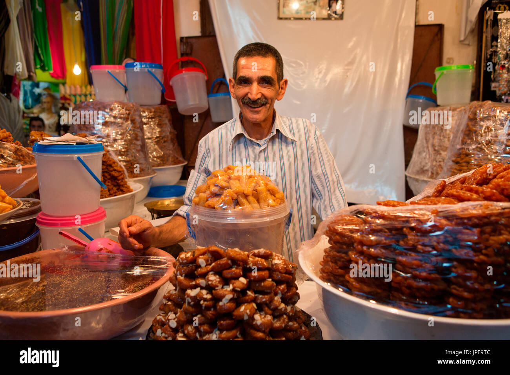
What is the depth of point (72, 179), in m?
1.23
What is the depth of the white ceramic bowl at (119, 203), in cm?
201.4
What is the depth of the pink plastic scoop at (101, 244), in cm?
109.9
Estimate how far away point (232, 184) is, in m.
1.12
